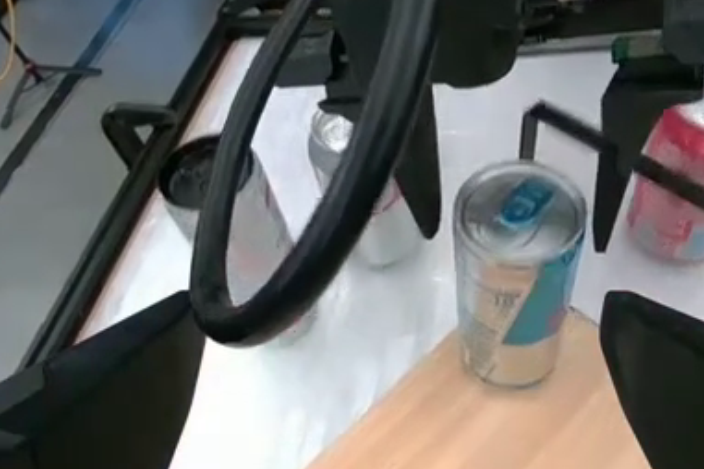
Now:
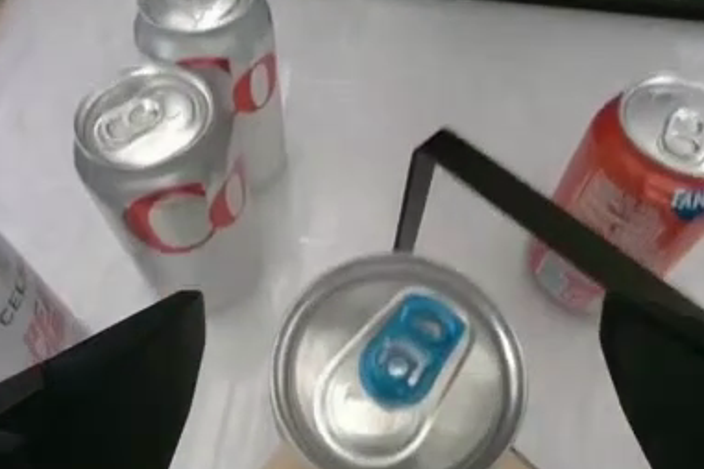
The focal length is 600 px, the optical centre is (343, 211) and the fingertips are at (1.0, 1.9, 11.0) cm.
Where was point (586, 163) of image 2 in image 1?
[656, 137]
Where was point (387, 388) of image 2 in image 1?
[514, 217]
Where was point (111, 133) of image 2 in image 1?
[333, 133]
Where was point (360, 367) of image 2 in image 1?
[500, 210]
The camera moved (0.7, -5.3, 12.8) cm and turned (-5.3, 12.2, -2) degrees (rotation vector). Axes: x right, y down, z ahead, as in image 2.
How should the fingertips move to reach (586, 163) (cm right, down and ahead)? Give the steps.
In image 1: (656, 137)
Lens distortion: small
Without the rotation = (656, 137) rotated by (5.3, -12.2, 2) degrees = (514, 96)
Shift in x = 514 - 586 = -72 px
Pixels from centre = 514 - 343 = 171 px
Depth = (focal length × move right - pixels from centre × move ahead) / shift = (600 × 0.7 - 171 × 12.8) / (-72) = (420 - 2188.8) / (-72) = -1768.8 / (-72) = 24.6 cm
Right of the camera = (x - centre x) × depth / focal length = (586 - 343) × 24.6 / 600 = 10.0 cm
Down from the camera = (y - centre y) × depth / focal length = (163 - 211) × 24.6 / 600 = -2.0 cm
Offset = (right, down, depth) - fingertips = (10.0, -2.0, 24.6) - (1.0, 1.9, 11.0) = (9.0, -3.9, 13.6) cm
Between the fingers? no
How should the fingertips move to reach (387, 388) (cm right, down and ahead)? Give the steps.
In image 1: (514, 217)
Lens distortion: small
Without the rotation = (514, 217) rotated by (5.3, -12.2, 2) degrees = (383, 166)
Shift in y = 166 - 388 = -222 px
Pixels from centre = 166 - 211 = -45 px
Depth = (focal length × move down - pixels from centre × move ahead) / shift = (600 × (-5.3) - (-45) × 12.8) / (-222) = (-3180 - (-576)) / (-222) = -2604 / (-222) = 11.7 cm
Right of the camera = (x - centre x) × depth / focal length = (387 - 343) × 11.7 / 600 = 0.9 cm
Down from the camera = (y - centre y) × depth / focal length = (388 - 211) × 11.7 / 600 = 3.5 cm
Offset = (right, down, depth) - fingertips = (0.9, 3.5, 11.7) - (1.0, 1.9, 11.0) = (-0.1, 1.6, 0.7) cm
Between the fingers? maybe
